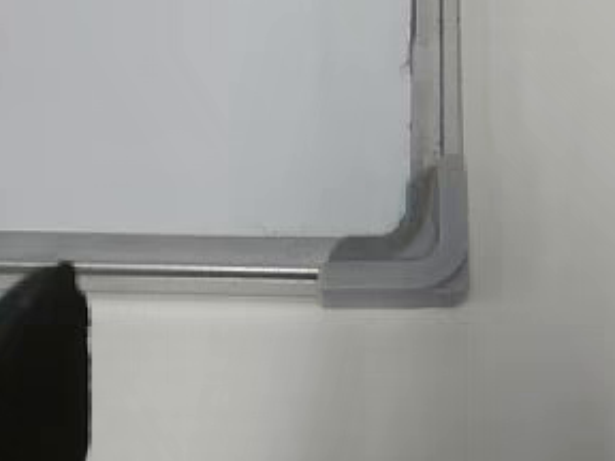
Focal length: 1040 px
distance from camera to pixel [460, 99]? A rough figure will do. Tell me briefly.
Approximately 15 inches.

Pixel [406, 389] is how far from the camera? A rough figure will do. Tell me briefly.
Estimated at 13 inches.

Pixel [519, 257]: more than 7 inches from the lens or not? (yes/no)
Yes

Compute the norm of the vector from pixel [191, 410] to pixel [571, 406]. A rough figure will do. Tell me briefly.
Best guess: 5 inches.

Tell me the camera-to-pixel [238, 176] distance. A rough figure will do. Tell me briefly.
Its depth is about 15 inches.

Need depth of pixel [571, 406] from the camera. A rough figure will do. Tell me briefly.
The camera is 13 inches from pixel [571, 406].

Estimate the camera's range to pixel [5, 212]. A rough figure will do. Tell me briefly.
About 15 inches.

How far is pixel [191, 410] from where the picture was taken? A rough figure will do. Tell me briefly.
13 inches, roughly.

